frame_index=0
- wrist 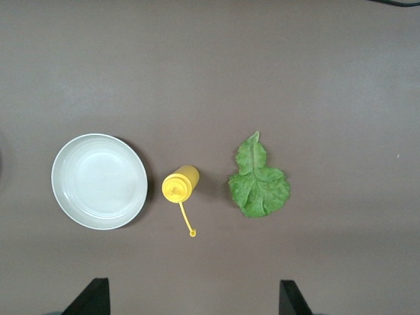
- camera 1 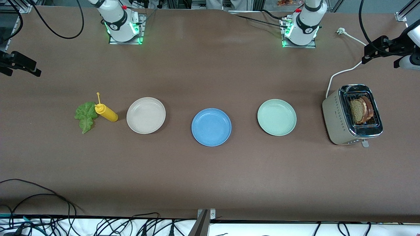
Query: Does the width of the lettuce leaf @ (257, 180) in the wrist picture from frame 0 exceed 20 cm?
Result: no
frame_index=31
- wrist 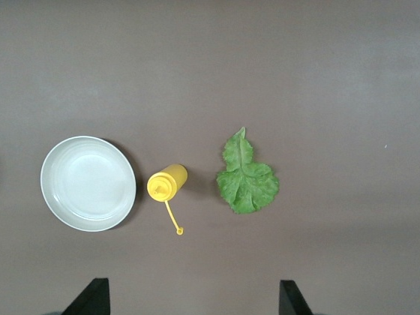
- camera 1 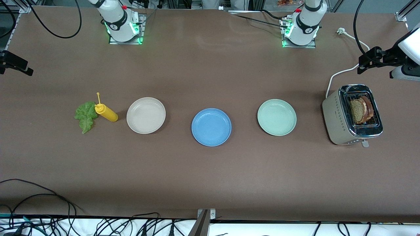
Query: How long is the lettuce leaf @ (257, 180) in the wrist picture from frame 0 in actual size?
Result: around 14.1 cm
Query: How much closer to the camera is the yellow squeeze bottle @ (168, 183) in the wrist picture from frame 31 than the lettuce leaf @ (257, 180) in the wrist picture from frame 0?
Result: 12.7 cm
